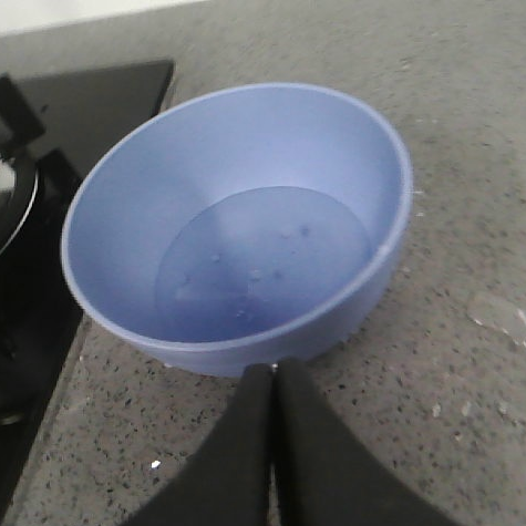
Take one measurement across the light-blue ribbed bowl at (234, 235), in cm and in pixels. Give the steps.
Physical size ≈ 13.9 cm
Opposite edges: (65, 270), (411, 191)
Apparent size = √((411 - 65)² + (270 - 191)²) = 355 px
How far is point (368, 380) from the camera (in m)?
0.239
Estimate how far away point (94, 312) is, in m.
0.200
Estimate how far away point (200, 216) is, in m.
0.296
